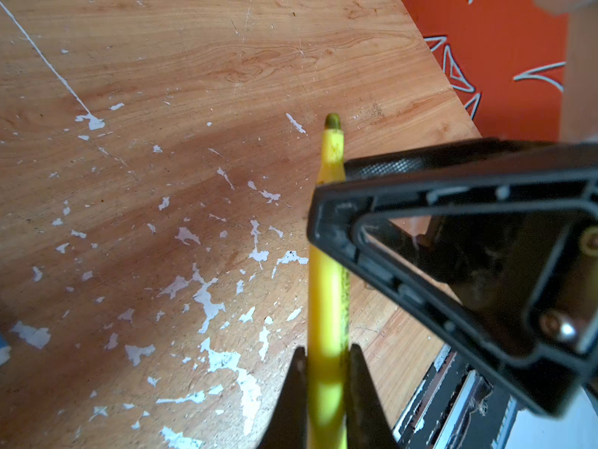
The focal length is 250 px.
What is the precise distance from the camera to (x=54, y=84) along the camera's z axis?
20.5cm

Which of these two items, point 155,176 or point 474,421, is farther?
point 474,421

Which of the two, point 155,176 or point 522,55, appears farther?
point 522,55

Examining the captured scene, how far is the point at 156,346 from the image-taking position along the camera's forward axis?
0.188 meters

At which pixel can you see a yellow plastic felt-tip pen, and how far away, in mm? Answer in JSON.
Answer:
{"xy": [327, 296], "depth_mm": 85}

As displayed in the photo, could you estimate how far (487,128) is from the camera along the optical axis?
0.509 metres

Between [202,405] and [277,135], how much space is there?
22.8cm

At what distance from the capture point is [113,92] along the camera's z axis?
22.0cm

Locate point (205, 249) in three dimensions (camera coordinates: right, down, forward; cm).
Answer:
(-7.5, 1.9, 21.5)

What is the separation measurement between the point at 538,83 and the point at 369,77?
348mm

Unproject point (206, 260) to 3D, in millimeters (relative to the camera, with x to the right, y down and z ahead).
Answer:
(-74, 27, 213)

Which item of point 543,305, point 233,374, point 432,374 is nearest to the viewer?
point 543,305

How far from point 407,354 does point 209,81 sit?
33.3cm

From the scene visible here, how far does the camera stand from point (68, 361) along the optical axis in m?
0.171

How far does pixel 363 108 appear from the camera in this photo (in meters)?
0.336

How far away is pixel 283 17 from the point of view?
31.9 cm

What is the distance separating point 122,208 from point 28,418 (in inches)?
4.75

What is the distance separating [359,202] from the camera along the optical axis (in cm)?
7.0
